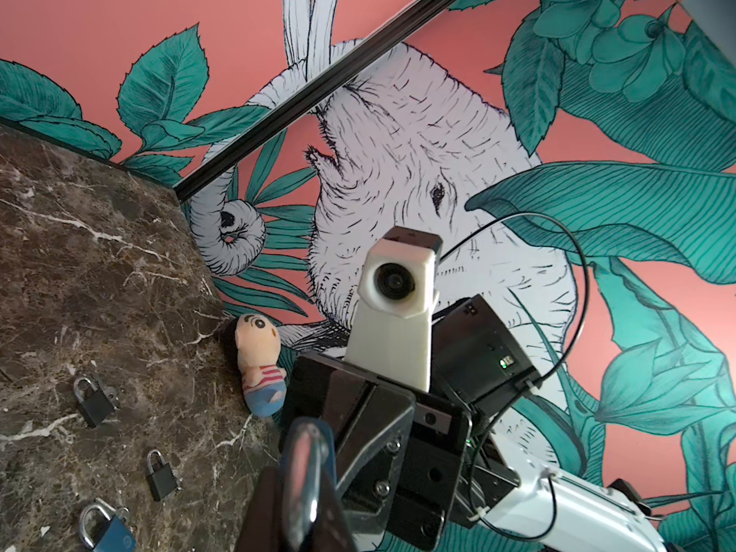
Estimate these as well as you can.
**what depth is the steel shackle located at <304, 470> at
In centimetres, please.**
8.1 centimetres

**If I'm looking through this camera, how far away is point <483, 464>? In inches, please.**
12.8 inches

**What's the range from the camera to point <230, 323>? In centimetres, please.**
69.0 centimetres

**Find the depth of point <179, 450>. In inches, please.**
18.3 inches

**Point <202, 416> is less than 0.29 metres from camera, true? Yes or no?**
No

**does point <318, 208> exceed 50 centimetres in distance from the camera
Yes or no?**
Yes

